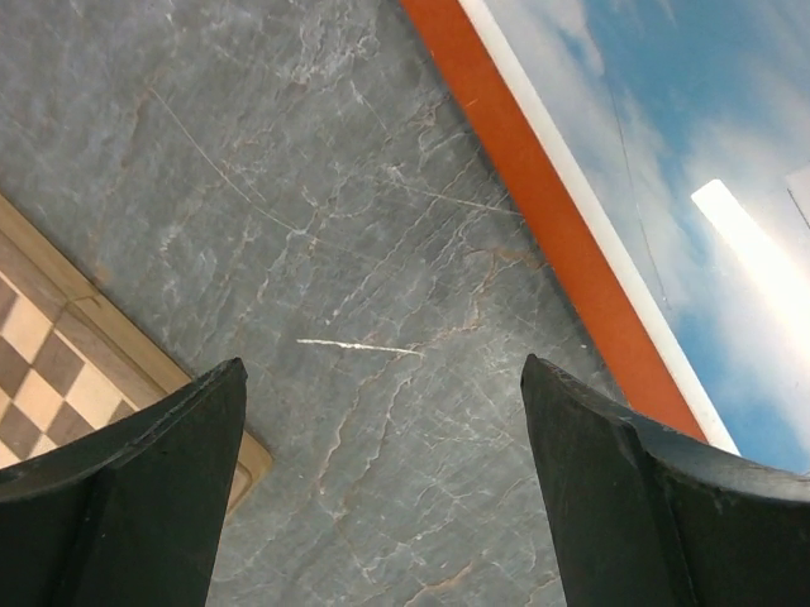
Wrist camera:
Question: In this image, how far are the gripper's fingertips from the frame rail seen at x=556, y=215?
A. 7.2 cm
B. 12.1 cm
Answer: B. 12.1 cm

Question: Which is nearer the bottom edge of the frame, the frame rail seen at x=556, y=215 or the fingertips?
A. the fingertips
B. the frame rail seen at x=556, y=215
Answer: A. the fingertips

